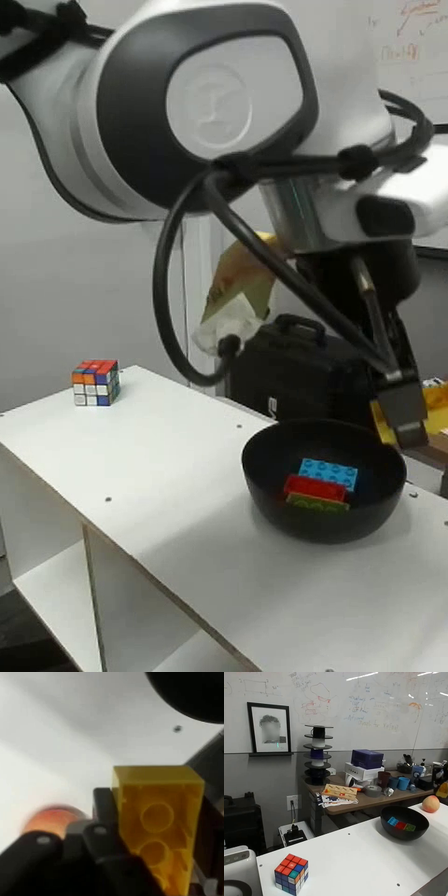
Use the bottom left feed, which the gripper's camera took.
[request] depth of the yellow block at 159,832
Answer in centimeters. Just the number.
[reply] 14.4
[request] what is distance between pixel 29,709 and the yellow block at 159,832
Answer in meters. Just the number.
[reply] 0.190
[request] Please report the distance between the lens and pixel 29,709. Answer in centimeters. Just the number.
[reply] 29.7
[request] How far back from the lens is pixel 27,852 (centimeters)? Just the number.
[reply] 11.0
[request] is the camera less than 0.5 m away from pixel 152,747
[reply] Yep.
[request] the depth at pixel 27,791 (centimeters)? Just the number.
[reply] 35.0
